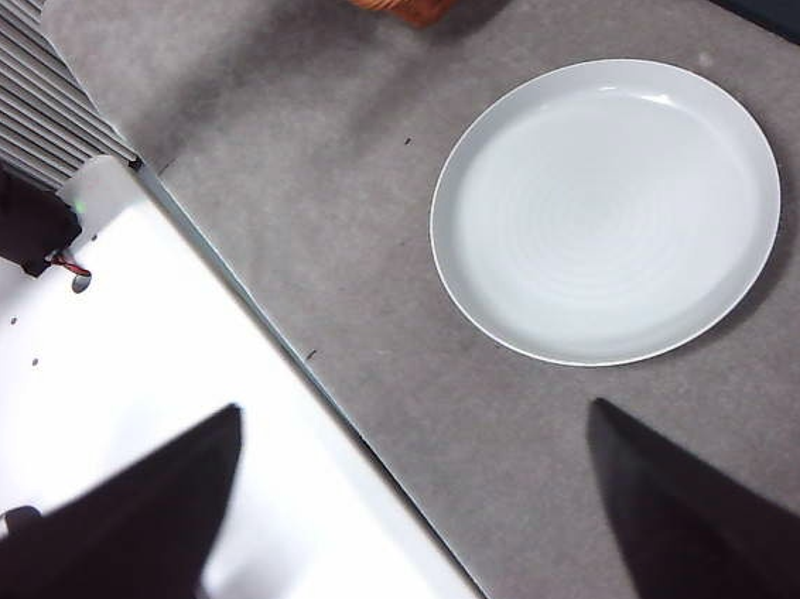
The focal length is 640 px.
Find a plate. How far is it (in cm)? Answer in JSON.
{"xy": [607, 205], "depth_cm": 36.3}
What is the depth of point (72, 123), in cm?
149.4
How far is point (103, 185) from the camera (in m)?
0.54
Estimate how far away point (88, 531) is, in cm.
7.8
